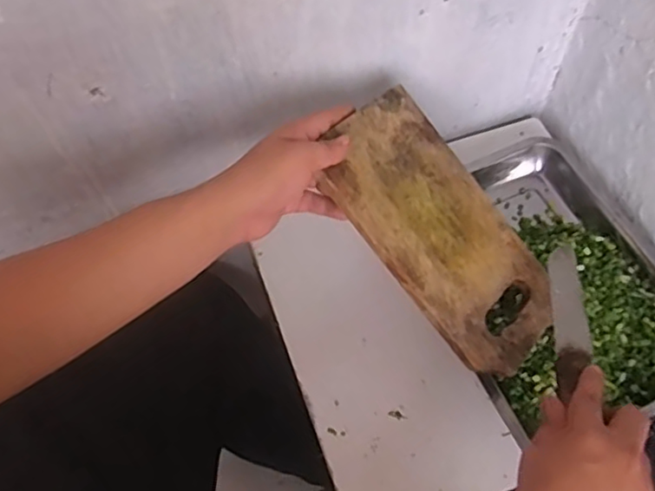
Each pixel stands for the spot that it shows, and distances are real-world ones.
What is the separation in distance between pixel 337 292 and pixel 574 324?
273 mm

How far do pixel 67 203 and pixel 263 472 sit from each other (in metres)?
0.49

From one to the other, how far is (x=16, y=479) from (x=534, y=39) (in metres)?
0.70

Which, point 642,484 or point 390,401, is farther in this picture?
point 390,401

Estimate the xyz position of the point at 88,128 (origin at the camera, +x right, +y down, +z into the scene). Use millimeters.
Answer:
(-222, -109, 591)

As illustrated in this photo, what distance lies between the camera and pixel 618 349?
0.62m

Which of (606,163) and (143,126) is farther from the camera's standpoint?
(606,163)

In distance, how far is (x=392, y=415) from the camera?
632 millimetres

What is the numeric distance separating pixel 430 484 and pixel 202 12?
48.1 centimetres

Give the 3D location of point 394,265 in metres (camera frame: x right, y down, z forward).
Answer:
(0.060, 0.018, 0.550)

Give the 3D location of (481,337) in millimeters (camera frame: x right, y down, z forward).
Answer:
(142, 84, 561)

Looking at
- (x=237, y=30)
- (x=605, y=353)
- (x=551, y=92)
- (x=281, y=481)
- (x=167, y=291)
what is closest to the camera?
(x=167, y=291)

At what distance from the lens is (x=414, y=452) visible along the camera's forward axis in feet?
2.01

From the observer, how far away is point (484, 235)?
607 millimetres

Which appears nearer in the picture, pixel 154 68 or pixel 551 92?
pixel 154 68

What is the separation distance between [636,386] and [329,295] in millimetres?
338

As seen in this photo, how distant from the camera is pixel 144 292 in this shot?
1.629 feet

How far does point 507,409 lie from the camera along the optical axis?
0.62 metres

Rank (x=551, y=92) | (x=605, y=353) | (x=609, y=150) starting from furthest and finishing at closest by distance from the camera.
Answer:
(x=551, y=92) > (x=609, y=150) > (x=605, y=353)

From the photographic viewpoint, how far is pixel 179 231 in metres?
0.49

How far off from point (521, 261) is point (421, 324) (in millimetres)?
135

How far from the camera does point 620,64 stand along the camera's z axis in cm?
66.2

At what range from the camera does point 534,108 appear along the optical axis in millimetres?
823
